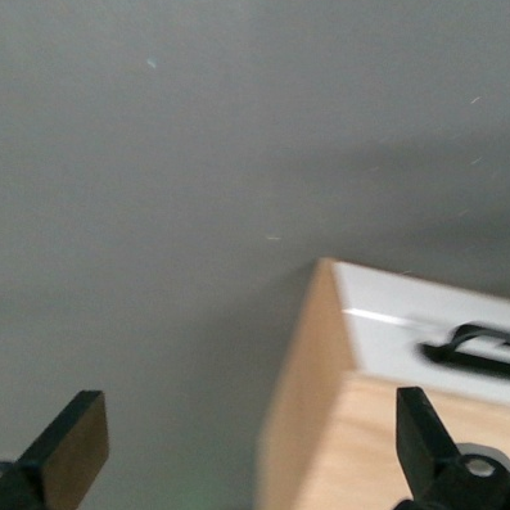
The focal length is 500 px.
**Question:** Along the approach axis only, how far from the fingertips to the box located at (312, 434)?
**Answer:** 206mm forward.

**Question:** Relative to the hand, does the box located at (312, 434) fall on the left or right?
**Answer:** I'm going with right.

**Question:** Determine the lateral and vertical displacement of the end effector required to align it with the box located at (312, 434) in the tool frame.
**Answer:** Shift 32mm right and 111mm down.

